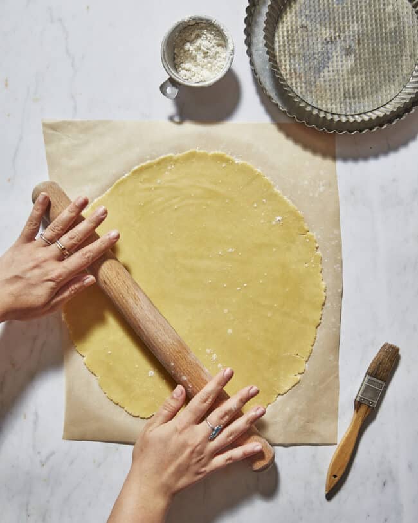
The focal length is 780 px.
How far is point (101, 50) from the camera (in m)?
0.992
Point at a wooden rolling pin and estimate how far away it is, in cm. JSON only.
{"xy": [150, 323], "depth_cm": 90.6}
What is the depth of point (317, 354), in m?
0.963
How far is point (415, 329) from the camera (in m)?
0.979
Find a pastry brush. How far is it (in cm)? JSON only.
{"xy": [363, 410], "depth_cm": 95.6}
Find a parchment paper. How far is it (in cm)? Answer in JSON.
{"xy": [292, 177], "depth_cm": 97.3}
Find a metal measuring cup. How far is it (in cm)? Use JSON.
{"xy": [169, 56], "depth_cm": 94.6}
